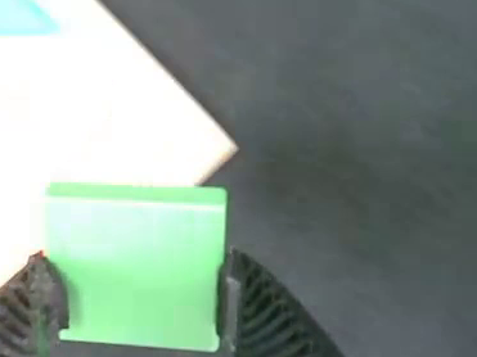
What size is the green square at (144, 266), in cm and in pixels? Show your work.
Actual span ≈ 3.6 cm
Edges: (55, 264), (218, 269)
Apparent span = sqrt((218 - 55)^2 + (269 - 264)^2) = 163 px
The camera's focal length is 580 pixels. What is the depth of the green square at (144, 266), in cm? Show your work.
Depth = focal length * actual span / apparent span = 580 * 3.6 / 163 = 12.8 cm
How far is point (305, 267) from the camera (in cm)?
20.8
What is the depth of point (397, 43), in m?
0.184
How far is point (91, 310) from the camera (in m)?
0.130
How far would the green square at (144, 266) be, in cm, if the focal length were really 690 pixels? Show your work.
Depth = focal length * actual span / apparent span = 690 * 3.6 / 163 = 15.2 cm
